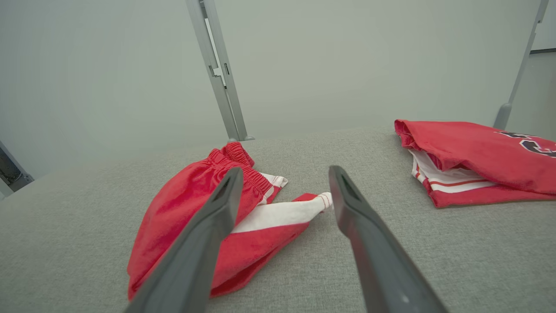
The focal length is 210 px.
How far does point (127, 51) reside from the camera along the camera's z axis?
2.216 feet

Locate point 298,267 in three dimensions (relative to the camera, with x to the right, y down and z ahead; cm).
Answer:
(2.0, 10.5, 20.2)

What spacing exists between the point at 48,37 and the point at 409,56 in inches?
45.27

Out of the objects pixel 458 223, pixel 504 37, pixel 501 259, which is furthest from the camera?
pixel 504 37

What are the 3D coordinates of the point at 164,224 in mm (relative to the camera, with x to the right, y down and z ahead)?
(-94, 58, 179)

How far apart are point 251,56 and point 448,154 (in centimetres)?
60.0

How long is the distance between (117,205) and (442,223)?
0.428 metres

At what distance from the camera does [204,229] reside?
0.073m

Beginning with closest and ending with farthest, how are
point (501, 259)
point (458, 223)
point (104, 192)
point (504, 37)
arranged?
point (501, 259) < point (458, 223) < point (104, 192) < point (504, 37)

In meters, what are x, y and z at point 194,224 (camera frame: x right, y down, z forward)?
(-0.029, 0.024, 0.075)

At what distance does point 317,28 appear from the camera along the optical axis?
0.626 meters

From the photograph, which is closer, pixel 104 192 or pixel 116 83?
pixel 104 192

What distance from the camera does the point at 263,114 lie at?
0.766 metres

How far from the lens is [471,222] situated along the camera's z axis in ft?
0.694

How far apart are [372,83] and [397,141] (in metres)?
0.405

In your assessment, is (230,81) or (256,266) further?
(230,81)

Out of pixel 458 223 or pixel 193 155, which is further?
pixel 193 155

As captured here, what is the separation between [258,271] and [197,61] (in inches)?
26.71

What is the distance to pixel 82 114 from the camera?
782 mm

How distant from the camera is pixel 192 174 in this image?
0.763ft

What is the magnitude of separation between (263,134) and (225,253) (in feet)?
2.114

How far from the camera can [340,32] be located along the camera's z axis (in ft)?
2.064

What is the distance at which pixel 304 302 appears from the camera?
177 millimetres
